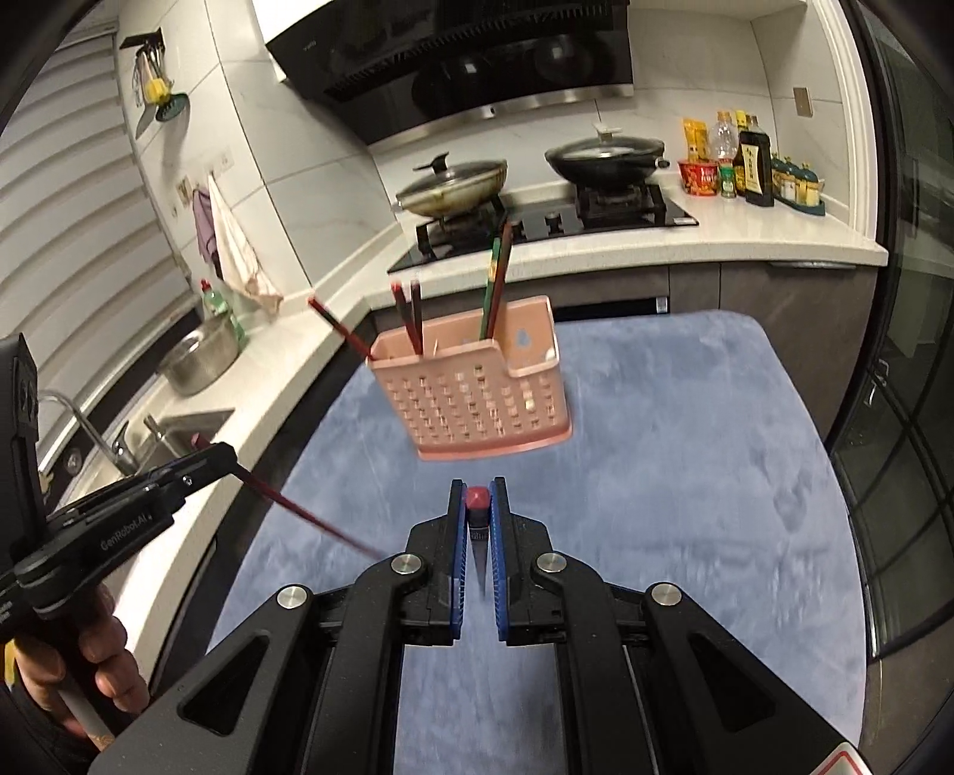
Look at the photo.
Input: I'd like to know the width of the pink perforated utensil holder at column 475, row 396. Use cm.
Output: Roughly 17.8 cm.
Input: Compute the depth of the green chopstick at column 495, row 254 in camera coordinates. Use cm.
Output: About 33.2 cm.
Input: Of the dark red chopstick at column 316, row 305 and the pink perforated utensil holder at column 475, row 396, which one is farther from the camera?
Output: The pink perforated utensil holder.
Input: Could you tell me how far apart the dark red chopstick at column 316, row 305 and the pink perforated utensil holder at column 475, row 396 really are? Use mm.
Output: Approximately 175 mm.
